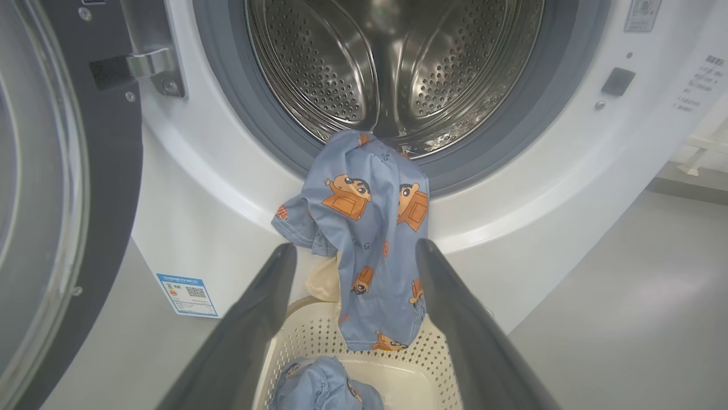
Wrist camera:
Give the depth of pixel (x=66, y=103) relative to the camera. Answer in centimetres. Estimated at 9.9 cm.
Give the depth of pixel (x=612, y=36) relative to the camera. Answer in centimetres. Estimated at 21.9 cm.
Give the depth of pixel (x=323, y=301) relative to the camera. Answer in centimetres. Estimated at 40.2 cm.
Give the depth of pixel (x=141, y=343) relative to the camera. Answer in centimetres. Estimated at 42.8 cm.
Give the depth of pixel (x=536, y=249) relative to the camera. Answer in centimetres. Estimated at 35.2 cm.
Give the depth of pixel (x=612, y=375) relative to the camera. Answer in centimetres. Estimated at 51.0 cm.
